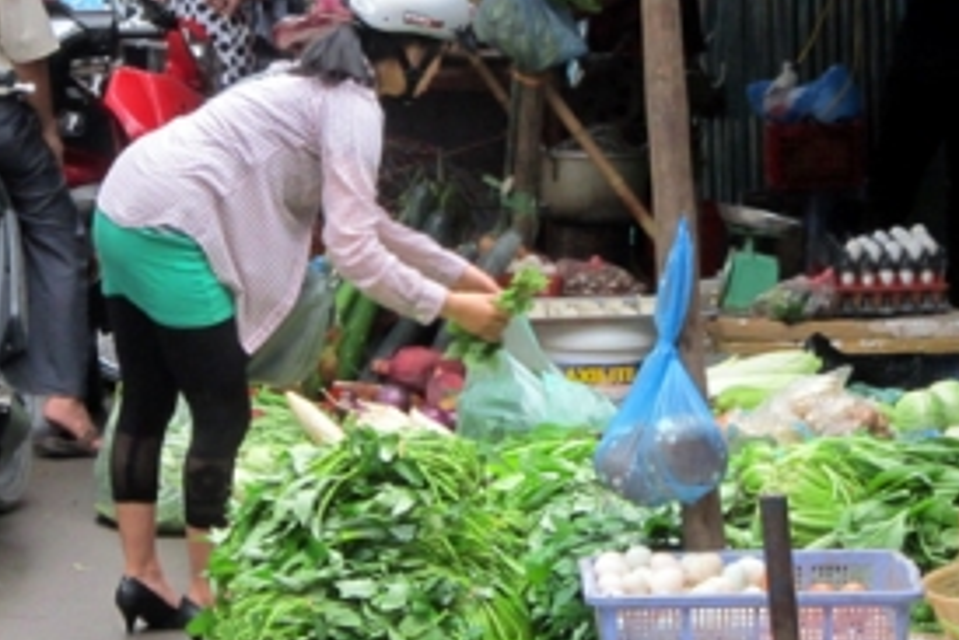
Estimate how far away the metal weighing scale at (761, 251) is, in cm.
921.9
